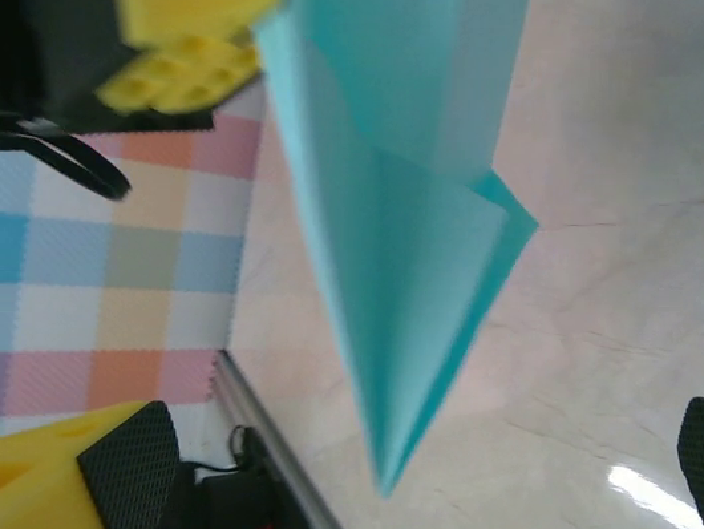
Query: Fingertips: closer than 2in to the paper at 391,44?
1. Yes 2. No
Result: 2.
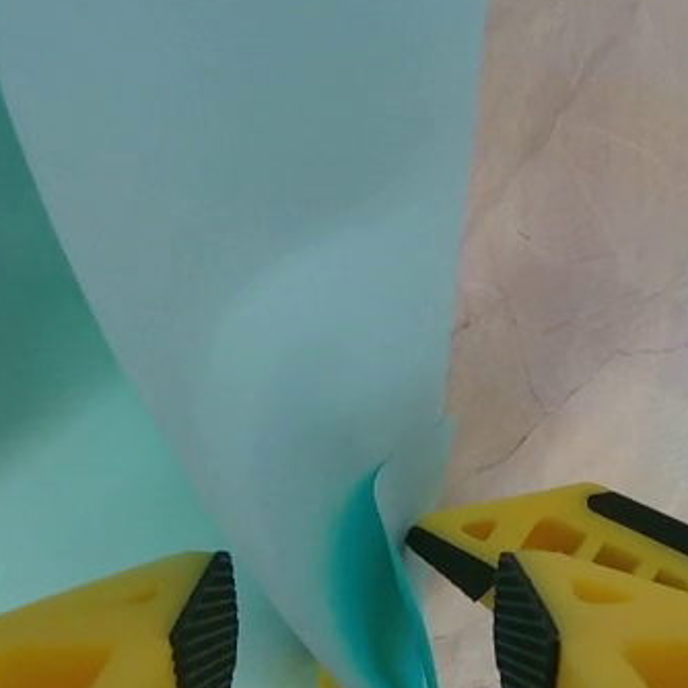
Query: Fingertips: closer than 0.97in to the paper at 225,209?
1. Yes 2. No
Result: 2.
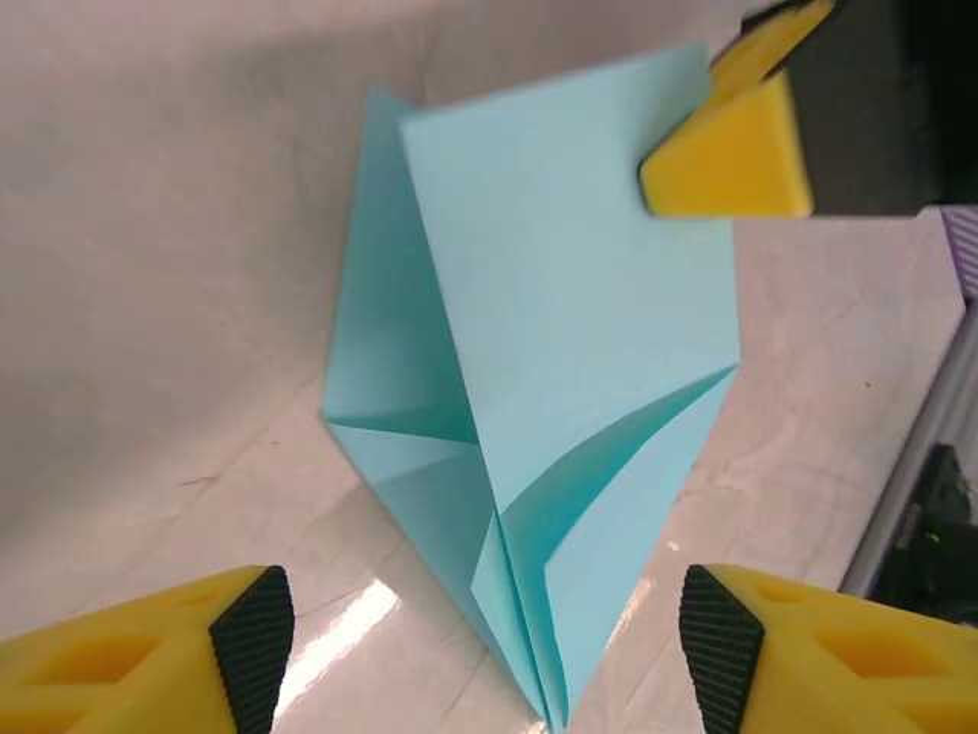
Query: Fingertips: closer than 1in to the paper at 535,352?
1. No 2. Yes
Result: 1.
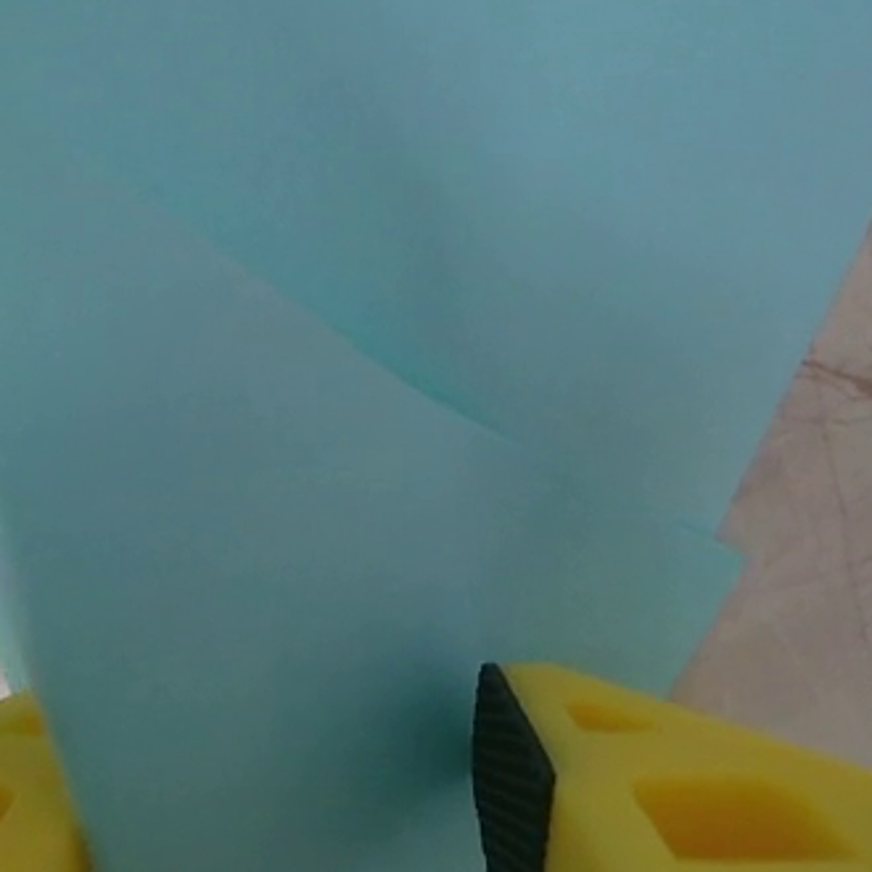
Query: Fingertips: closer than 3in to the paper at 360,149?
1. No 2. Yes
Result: 2.
